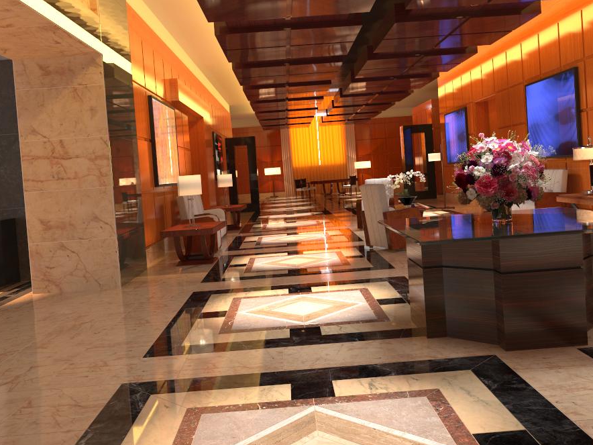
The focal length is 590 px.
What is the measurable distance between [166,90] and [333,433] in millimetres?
9145

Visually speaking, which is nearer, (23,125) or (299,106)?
(23,125)

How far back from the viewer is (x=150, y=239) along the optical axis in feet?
29.2

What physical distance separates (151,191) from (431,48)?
595cm

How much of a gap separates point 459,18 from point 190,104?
6201mm

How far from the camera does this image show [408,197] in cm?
1001

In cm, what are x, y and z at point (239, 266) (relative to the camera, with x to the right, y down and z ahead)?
(-76, 59, 806)

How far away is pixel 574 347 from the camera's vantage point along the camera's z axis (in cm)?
374

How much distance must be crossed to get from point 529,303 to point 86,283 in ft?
16.8

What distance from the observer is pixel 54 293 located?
22.9 ft

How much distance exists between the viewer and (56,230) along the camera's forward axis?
6976 mm

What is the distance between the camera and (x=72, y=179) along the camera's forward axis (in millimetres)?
6929

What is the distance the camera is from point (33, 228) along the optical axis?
6970 millimetres

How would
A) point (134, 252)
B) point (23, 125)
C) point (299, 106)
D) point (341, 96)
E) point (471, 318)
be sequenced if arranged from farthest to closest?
point (299, 106) → point (341, 96) → point (134, 252) → point (23, 125) → point (471, 318)

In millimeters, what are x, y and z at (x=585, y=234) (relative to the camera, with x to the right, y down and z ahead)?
(1965, 81, 4043)

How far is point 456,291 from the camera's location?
4.06m

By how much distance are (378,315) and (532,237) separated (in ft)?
5.41

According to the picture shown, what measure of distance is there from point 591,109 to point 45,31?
7.88 meters

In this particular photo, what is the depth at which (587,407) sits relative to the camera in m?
2.86

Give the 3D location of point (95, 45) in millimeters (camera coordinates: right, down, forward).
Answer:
(-2254, -1986, 6573)

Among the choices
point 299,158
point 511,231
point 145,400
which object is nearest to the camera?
point 145,400

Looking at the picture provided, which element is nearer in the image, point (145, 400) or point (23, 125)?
point (145, 400)

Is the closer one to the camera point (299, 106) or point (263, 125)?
point (299, 106)
